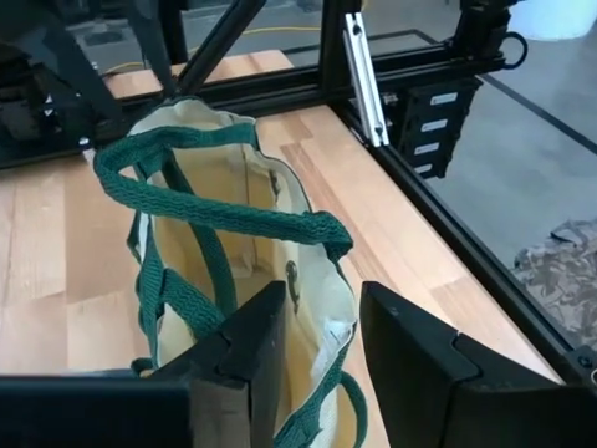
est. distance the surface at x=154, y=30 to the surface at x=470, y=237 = 315 mm
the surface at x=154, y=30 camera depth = 230 mm
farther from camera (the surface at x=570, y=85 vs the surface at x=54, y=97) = The surface at x=570, y=85
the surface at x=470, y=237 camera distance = 383 mm
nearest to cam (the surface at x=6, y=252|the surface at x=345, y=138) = The surface at x=6, y=252
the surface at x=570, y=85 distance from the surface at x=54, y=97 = 2704 mm
